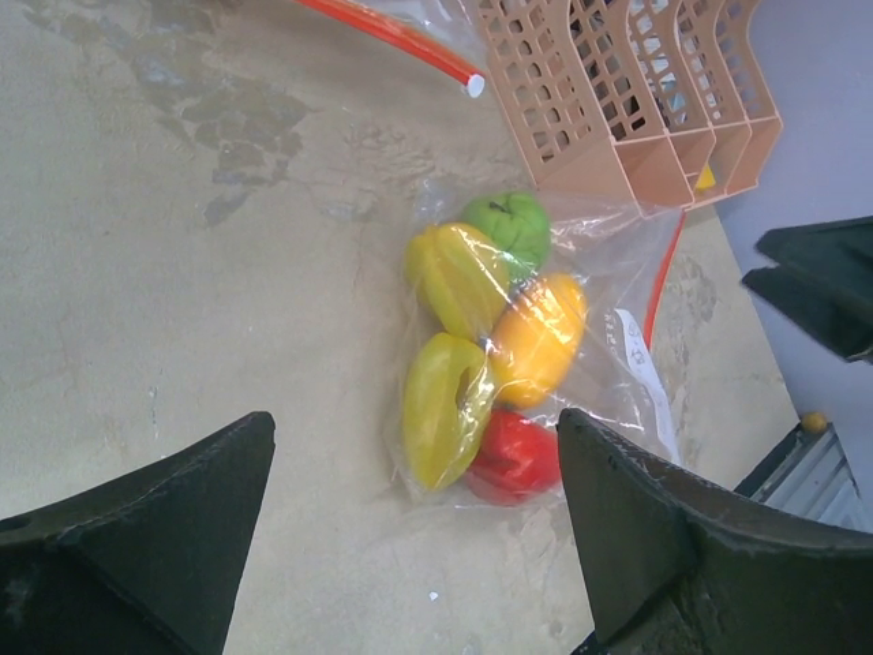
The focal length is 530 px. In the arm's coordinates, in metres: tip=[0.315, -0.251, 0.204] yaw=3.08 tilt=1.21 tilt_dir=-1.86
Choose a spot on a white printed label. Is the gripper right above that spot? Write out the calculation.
White printed label: at (634, 362)
Where the gripper would land: (254, 463)
Error right in the picture ≈ 0.252 m
Error up in the picture ≈ 0.080 m
Picture right, in the arm's axes = (cos(yaw), sin(yaw)) = (cos(3.08), sin(3.08)) = (-0.998, 0.062)
Picture up, in the arm's axes = (-sin(yaw), cos(yaw)) = (-0.062, -0.998)
Move = error right × picture right + error up × picture up = 0.252 × (-0.998, 0.062) + 0.080 × (-0.062, -0.998) = (-0.256, -0.064) m
New position = tip + move = (0.315, -0.251) + (-0.256, -0.064) = (0.059, -0.315) m
Distance to move = √((-0.256)² + (-0.064)²) = 0.264 m
Lined up (within 0.02 m)? 0.264 ≥ 0.02, so no
